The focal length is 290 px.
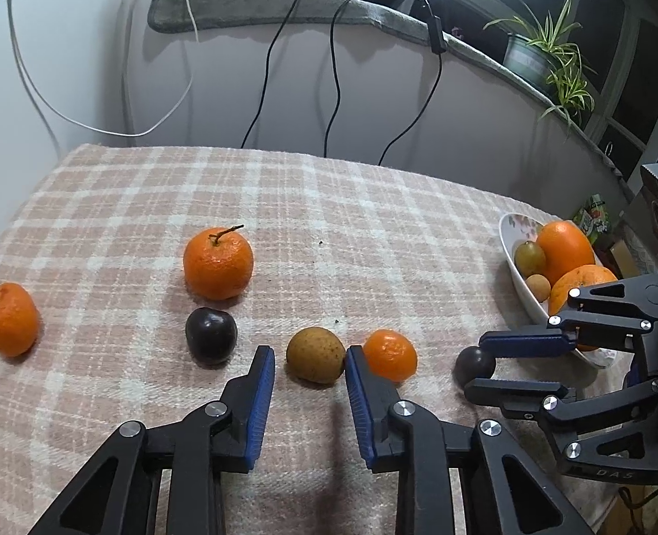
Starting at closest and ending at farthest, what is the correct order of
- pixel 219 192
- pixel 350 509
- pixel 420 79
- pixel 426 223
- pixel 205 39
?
pixel 350 509 → pixel 219 192 → pixel 426 223 → pixel 205 39 → pixel 420 79

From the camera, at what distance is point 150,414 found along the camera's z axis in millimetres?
94

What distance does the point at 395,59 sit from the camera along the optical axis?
0.357m

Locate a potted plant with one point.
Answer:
(547, 61)

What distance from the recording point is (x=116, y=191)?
179mm

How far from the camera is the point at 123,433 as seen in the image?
0.055 meters

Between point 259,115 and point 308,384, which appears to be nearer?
point 308,384

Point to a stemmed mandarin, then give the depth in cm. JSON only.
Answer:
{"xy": [218, 263], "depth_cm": 12.9}

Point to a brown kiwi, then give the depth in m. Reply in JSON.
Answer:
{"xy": [315, 354], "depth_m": 0.118}

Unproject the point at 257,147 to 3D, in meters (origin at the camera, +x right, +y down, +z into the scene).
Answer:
(-0.116, -0.199, 0.443)

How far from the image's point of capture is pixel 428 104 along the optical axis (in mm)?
424

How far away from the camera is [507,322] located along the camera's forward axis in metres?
0.192

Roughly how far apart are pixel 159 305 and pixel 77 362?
2.17 inches

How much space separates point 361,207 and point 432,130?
34.6 cm

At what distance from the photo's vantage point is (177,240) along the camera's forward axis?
163 mm

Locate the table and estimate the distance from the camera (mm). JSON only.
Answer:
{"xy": [316, 202], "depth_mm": 221}

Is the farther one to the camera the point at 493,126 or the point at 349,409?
the point at 493,126

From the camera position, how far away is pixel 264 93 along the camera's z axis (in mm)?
374

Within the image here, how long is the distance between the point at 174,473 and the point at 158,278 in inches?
4.68

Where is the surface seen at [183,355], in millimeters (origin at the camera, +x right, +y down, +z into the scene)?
(-67, 41, 118)

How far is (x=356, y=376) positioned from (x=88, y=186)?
9.79 inches
